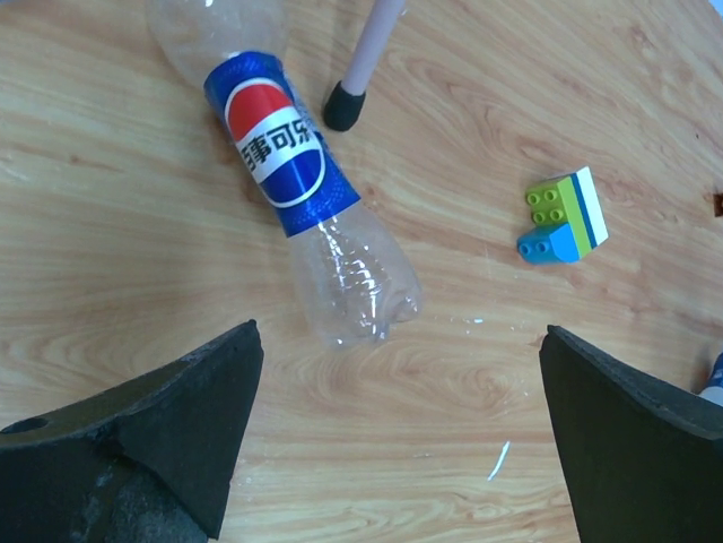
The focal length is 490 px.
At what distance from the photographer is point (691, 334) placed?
550 millimetres

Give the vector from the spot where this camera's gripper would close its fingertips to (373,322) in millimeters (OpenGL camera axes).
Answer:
(-6, -6, -88)

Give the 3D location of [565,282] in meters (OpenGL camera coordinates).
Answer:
(0.178, -0.009, -0.411)

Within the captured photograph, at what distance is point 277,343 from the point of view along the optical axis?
0.27 meters

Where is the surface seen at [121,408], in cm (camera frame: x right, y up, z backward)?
(-4.0, -2.3, -8.6)

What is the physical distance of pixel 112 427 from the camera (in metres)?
0.08

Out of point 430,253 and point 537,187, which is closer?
point 430,253

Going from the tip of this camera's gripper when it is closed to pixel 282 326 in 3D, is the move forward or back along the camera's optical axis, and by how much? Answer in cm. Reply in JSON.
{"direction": "forward", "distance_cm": 12.0}

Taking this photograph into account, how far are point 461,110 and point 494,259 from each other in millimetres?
113

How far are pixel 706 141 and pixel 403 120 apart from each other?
0.51 metres

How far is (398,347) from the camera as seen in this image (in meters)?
0.31

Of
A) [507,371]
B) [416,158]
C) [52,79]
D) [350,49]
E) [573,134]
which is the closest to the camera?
[52,79]

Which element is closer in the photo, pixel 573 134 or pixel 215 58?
pixel 215 58

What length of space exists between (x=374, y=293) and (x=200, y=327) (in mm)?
87

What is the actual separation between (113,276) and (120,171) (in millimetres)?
48

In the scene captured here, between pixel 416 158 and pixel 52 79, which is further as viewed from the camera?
pixel 416 158

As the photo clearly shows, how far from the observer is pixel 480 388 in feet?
1.14

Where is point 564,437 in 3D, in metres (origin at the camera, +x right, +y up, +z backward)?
(0.053, -0.043, -0.122)

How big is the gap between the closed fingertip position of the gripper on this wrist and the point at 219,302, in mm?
132

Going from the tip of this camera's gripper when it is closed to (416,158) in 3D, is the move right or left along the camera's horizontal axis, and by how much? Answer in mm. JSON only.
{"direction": "right", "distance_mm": 25}

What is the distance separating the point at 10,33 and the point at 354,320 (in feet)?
0.61

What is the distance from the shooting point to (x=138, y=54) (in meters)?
0.24

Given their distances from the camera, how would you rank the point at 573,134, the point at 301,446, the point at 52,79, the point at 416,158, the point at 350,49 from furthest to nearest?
the point at 573,134 → the point at 416,158 → the point at 350,49 → the point at 301,446 → the point at 52,79

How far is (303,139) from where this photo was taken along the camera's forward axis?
8.32 inches

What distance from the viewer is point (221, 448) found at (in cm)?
11.9

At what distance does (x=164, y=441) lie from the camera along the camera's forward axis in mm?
91
